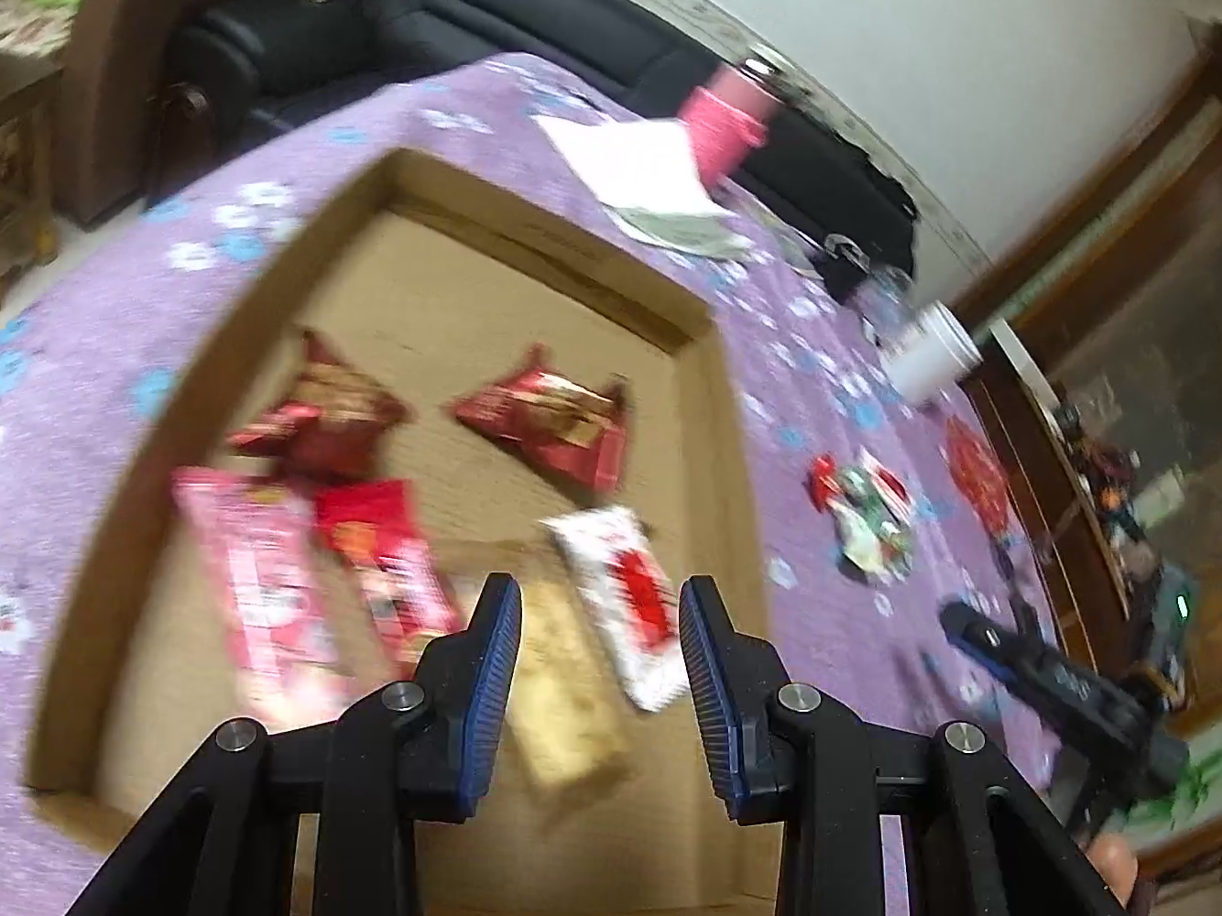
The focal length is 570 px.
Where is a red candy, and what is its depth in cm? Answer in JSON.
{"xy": [562, 428], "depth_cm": 20.9}
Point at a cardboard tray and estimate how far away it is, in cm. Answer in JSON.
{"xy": [430, 275], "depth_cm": 25.5}
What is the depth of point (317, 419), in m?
0.146
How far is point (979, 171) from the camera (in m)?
1.454
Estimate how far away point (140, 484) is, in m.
0.108
